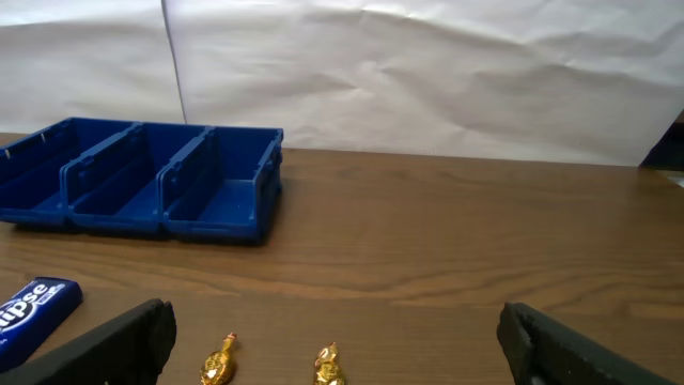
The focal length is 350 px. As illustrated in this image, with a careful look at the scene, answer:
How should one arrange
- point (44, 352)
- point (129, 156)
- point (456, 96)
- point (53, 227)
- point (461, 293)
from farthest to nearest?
point (456, 96)
point (129, 156)
point (53, 227)
point (461, 293)
point (44, 352)

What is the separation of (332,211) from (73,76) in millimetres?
489

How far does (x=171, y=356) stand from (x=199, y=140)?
0.792ft

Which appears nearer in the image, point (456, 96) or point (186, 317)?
point (186, 317)

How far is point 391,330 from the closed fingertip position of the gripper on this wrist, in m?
0.219

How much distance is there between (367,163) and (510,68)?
10.44 inches

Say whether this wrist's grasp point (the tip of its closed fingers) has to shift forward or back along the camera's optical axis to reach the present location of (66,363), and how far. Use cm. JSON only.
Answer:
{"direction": "back", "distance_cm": 3.9}

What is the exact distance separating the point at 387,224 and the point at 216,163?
239 mm

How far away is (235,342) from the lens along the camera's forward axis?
0.917 feet

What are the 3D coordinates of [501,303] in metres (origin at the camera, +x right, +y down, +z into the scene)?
(0.153, 0.102, 0.330)

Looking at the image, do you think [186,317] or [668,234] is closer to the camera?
[186,317]

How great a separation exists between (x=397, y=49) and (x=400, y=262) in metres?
0.333

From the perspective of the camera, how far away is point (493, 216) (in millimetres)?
462

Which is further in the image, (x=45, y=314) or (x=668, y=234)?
(x=668, y=234)

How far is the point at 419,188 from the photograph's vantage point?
0.516 metres

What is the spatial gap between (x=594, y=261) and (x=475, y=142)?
28.1cm

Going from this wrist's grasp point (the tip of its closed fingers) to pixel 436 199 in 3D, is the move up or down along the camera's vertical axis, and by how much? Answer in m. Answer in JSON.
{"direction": "up", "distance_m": 0.026}

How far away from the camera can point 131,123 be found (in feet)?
1.539

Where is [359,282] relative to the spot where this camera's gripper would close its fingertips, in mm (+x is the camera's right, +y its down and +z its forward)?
(19, 55, 244)

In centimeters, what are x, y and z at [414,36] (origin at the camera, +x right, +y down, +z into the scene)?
(11.1, -23.7, 52.1)

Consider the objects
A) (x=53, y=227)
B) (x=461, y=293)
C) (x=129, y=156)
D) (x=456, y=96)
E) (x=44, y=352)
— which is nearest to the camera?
(x=44, y=352)

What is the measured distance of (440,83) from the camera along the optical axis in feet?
1.829

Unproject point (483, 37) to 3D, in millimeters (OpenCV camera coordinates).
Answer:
(214, -236, 519)

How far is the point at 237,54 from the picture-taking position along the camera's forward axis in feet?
1.737

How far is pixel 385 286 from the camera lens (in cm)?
34.1

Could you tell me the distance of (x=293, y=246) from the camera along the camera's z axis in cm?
38.8

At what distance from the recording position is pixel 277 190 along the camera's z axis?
1.535 ft
